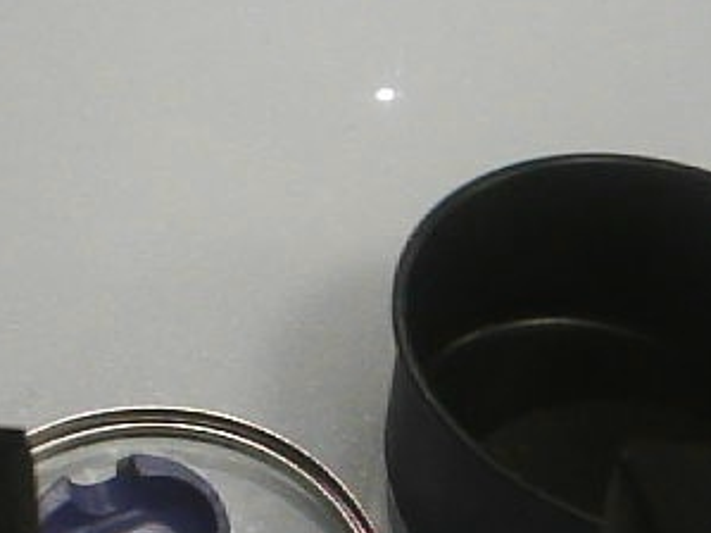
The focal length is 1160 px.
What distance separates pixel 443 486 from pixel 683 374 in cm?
13.8

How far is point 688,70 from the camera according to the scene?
0.631 m

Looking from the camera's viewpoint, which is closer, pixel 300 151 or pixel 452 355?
pixel 452 355

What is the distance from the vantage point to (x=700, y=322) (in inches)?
17.53

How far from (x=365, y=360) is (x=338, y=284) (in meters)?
0.043

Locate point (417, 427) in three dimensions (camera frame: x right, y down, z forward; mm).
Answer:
(19, 50, 365)

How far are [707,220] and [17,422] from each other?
26.2cm

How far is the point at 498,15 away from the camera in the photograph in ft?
2.152

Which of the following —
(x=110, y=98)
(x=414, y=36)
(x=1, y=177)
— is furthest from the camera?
(x=414, y=36)

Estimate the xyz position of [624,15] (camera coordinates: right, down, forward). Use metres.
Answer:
(0.152, -0.142, 0.664)

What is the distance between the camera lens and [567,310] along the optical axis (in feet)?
1.551

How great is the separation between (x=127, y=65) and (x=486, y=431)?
0.924 feet

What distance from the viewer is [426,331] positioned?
0.438m

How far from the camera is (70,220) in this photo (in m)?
0.513

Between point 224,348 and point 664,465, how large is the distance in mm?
372

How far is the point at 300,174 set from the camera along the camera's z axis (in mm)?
545

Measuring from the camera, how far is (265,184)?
538mm

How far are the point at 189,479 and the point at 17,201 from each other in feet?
0.703

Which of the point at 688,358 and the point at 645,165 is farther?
the point at 688,358

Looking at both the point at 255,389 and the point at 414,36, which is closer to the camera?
the point at 255,389

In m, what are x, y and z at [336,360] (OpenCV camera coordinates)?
(-0.008, 0.037, 0.465)

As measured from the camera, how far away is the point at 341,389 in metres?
0.455

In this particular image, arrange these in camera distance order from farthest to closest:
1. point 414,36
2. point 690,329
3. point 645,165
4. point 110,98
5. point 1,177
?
1. point 414,36
2. point 110,98
3. point 1,177
4. point 690,329
5. point 645,165
